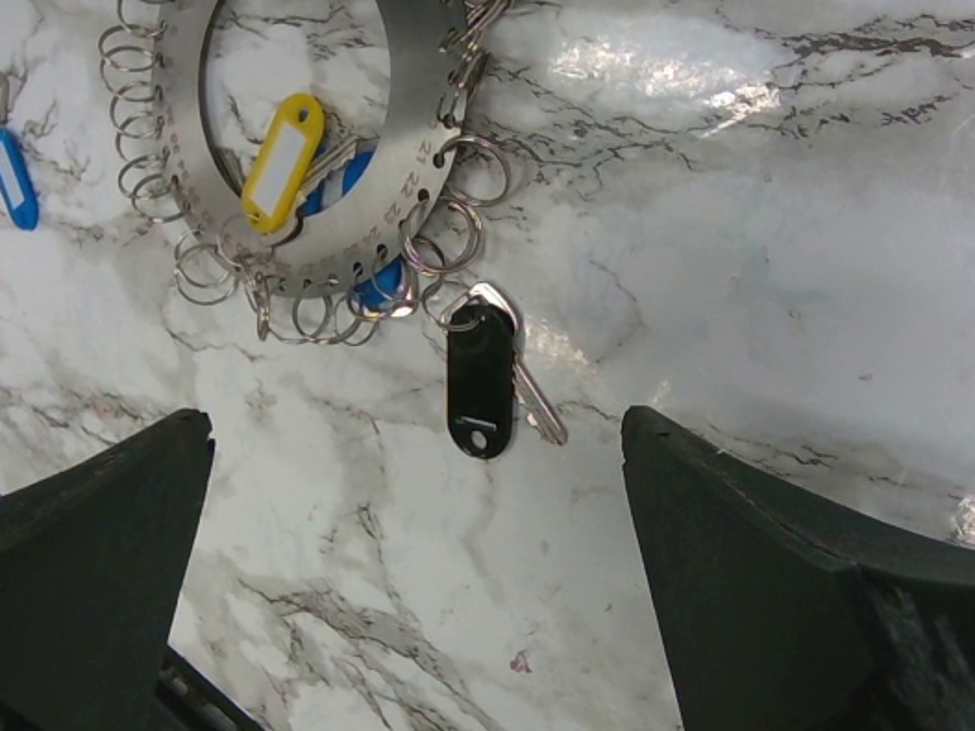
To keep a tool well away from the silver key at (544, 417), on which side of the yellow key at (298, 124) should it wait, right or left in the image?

Left

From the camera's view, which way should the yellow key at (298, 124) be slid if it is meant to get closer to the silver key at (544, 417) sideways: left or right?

Right

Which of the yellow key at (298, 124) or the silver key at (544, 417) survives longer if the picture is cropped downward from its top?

The silver key

